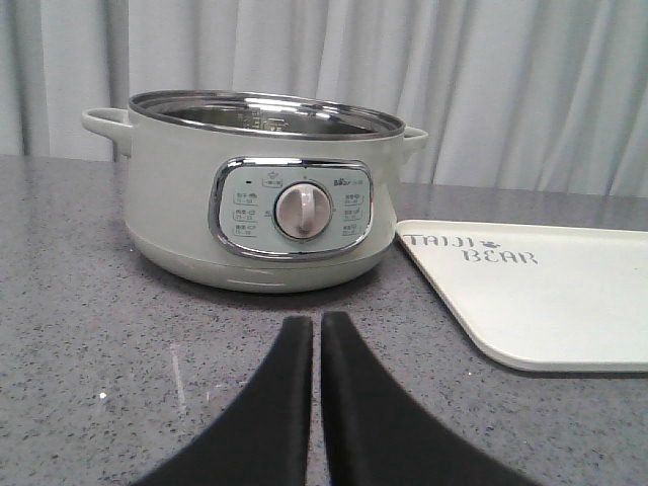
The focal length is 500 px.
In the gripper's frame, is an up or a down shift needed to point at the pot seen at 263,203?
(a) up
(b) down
b
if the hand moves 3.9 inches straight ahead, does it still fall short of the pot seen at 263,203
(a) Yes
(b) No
a
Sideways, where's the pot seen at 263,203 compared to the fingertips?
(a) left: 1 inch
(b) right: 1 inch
a
